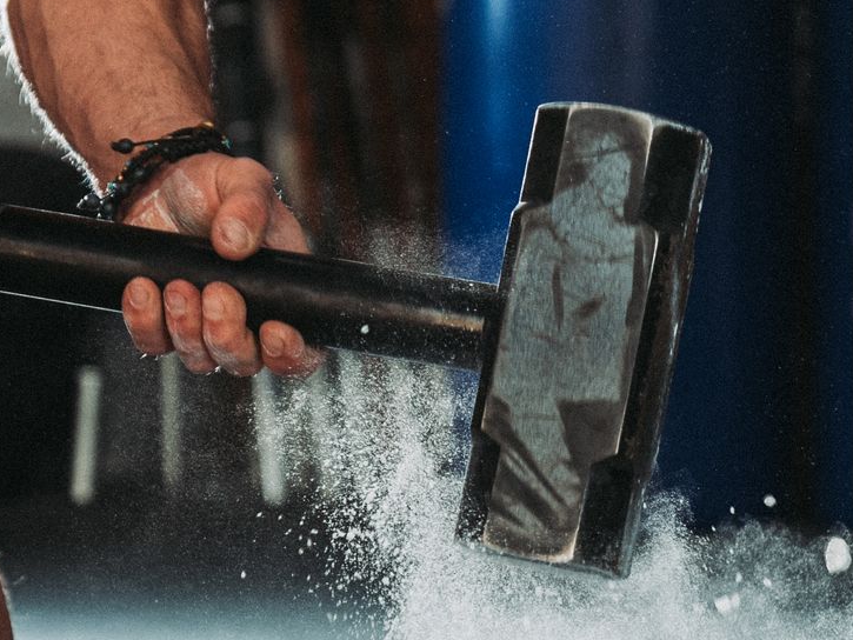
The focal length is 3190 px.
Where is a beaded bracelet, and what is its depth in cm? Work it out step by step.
Pixel: (152, 162)
Opposite edges: (88, 205), (213, 125)
Apparent size = sqrt((213 - 88)^2 + (205 - 125)^2) = 148 px
True size ≈ 8.8 cm
Distance from the camera = focal length * true size / apparent size = 3190 * 8.8 / 148 = 189.7 cm
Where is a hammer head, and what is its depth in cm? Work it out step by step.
Pixel: (585, 334)
Opposite edges: (542, 560), (627, 108)
Apparent size = sqrt((627 - 542)^2 + (560 - 108)^2) = 460 px
True size ≈ 23.9 cm
Distance from the camera = focal length * true size / apparent size = 3190 * 23.9 / 460 = 165.7 cm
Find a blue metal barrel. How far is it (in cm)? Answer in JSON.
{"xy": [672, 61], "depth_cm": 457.6}
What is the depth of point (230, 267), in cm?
172.6
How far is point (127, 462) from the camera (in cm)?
560.6
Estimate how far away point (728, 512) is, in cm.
481.2
